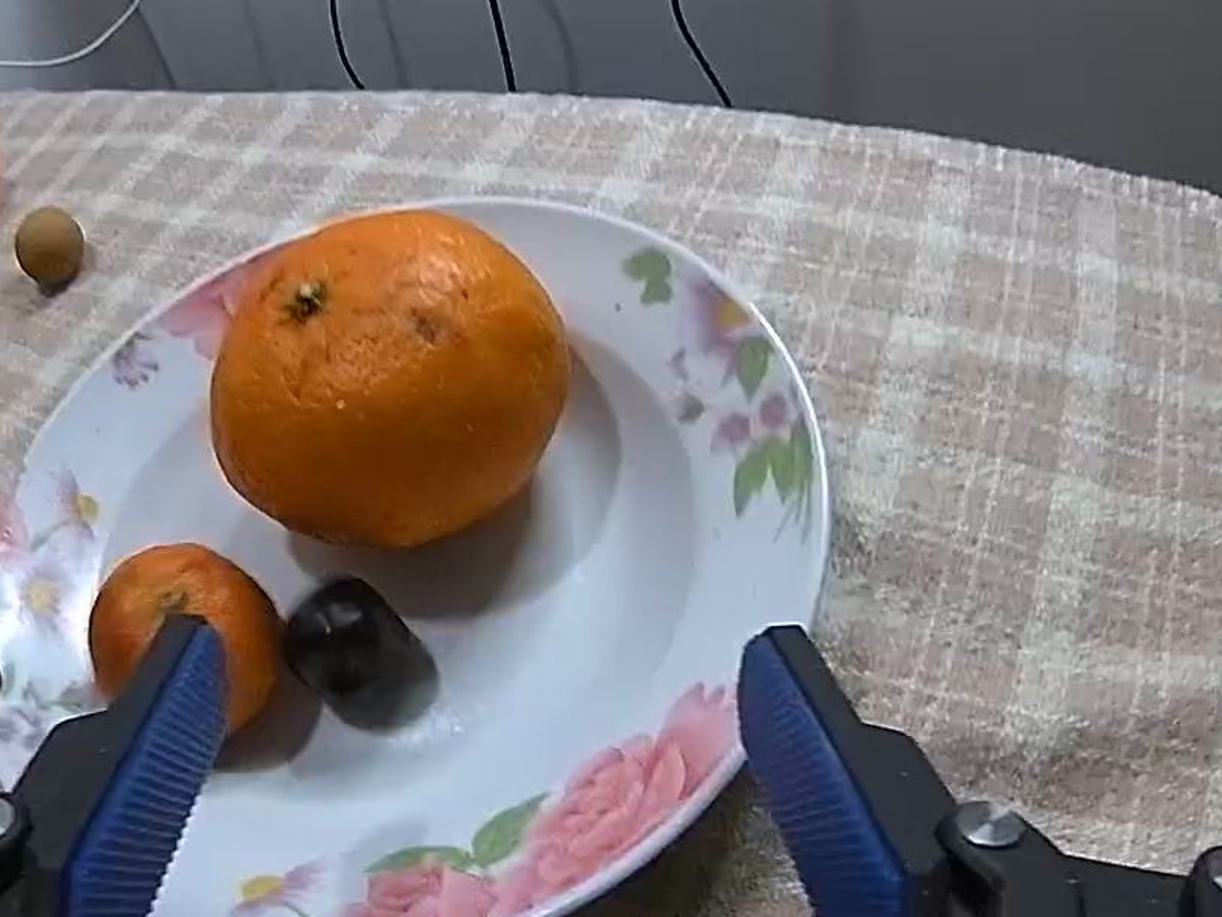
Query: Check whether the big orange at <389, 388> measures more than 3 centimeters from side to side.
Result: yes
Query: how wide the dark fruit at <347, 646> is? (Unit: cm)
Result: 2
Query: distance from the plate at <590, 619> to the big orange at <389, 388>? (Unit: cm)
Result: 6
